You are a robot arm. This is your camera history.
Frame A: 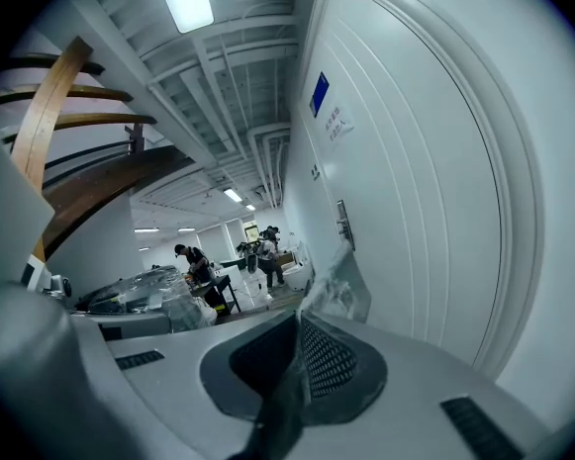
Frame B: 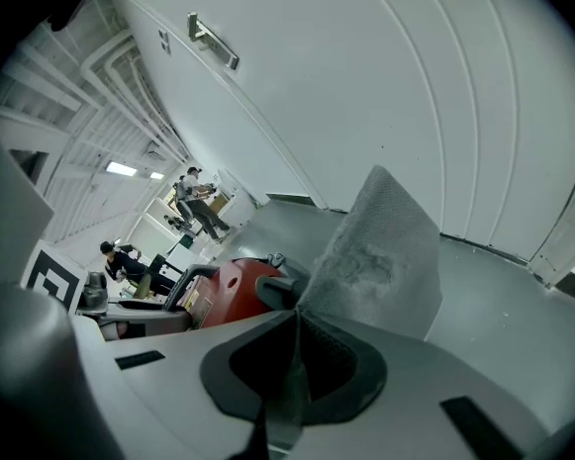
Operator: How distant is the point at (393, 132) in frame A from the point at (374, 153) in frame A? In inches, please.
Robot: 4.9
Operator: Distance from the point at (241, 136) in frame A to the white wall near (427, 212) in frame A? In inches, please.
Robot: 88.7
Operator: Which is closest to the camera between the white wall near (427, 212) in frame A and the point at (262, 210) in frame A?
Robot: white wall near (427, 212) in frame A
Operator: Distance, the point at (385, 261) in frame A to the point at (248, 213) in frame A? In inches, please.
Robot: 164.6
